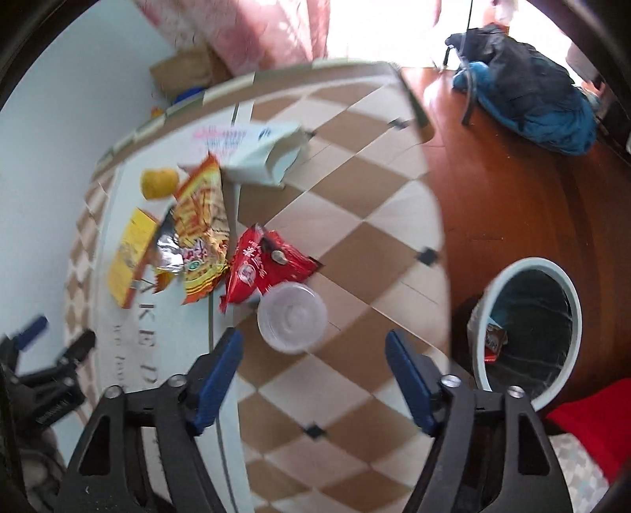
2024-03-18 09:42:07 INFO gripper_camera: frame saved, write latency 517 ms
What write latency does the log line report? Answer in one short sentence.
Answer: The reported write latency is 517 ms.
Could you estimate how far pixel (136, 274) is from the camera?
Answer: 19.8 centimetres.
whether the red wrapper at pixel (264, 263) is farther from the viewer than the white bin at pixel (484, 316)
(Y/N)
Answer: N.
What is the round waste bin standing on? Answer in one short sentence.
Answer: The bin is standing on the reddish-brown floor.
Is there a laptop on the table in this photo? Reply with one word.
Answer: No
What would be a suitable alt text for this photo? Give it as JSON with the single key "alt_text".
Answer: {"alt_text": "Robot gripper view of a table with snack packets and a clear plastic cup on a diamond-patterned cloth"}
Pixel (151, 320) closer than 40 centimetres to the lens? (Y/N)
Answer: Y.
